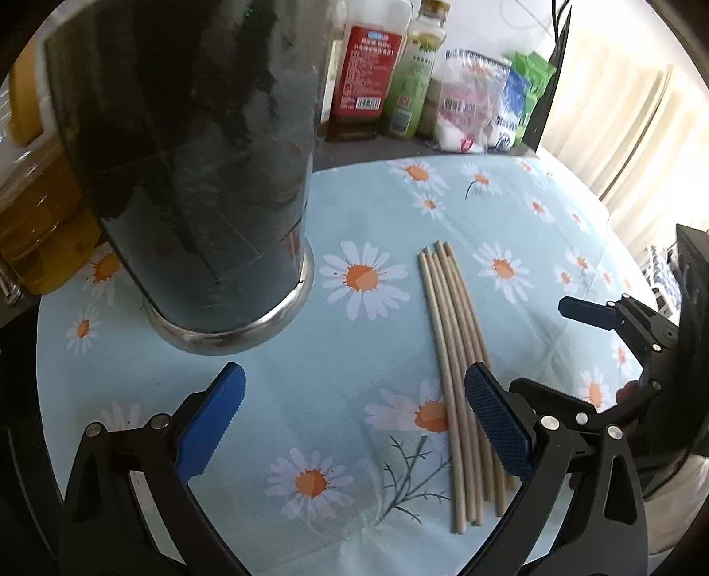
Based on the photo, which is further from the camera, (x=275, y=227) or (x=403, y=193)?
(x=403, y=193)

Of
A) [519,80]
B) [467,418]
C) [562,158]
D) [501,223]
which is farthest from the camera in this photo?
[562,158]

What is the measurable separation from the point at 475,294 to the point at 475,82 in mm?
290

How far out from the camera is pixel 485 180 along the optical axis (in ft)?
1.011

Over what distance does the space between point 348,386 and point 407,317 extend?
0.193ft

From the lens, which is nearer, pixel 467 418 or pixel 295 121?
pixel 295 121

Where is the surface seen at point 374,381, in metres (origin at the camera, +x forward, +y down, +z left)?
(0.144, 0.051, -0.012)

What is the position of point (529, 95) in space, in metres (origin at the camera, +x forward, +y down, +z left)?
(0.359, -0.387, -0.354)

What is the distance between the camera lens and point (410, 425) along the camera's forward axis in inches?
5.24

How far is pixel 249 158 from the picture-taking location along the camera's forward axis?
0.218ft

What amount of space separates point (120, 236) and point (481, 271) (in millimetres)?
233

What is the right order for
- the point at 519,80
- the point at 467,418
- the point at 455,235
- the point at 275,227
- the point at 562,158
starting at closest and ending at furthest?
the point at 275,227 < the point at 467,418 < the point at 455,235 < the point at 519,80 < the point at 562,158

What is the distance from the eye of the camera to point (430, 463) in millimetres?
122

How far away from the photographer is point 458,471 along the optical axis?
120 mm

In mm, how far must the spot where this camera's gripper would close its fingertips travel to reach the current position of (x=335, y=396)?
24

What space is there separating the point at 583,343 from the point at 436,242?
0.183 metres

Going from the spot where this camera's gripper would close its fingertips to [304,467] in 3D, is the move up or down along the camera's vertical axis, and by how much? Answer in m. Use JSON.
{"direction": "down", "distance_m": 0.053}

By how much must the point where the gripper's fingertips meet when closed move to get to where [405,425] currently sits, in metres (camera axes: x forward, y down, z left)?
(0.002, 0.039, -0.028)

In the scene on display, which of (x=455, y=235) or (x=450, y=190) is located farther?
(x=450, y=190)

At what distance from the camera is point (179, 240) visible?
7.4cm

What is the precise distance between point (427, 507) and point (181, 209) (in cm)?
17.1

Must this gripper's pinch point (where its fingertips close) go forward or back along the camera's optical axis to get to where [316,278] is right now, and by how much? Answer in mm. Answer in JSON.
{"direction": "forward", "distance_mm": 44}

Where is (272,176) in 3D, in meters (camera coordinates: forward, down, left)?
(0.079, -0.035, 0.026)

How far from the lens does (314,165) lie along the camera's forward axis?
0.246m

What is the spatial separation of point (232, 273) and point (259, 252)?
0.52 inches

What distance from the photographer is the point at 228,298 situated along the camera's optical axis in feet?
0.364

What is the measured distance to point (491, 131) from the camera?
0.358 metres
